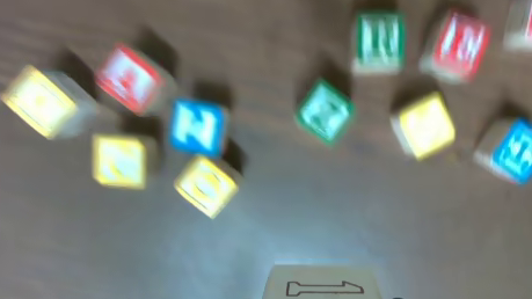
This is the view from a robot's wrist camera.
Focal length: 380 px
<question>If the image were wrongly displayed as its mirror image, which way would one look from the block at pixel [421, 123] to find the yellow-faced cube at pixel [119, 150], left or right?
[1] left
[2] right</question>
<answer>[2]</answer>
<question>Is it wrong to say that the block at pixel [421, 123] sits left of the yellow-faced cube at pixel [119, 150] from the camera's point of view?
[1] yes
[2] no</question>
<answer>[1]</answer>
